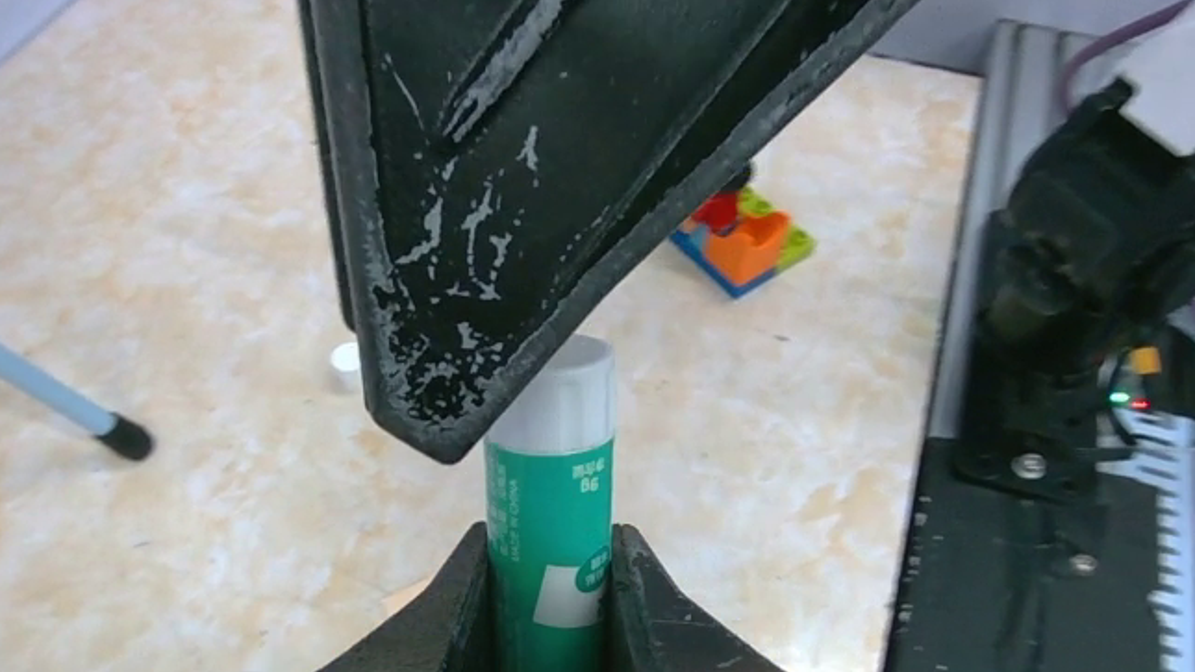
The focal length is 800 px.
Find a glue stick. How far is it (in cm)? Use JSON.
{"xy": [551, 611], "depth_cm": 11.9}
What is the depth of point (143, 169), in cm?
54.8
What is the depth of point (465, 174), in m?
0.08
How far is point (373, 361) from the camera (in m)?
0.09
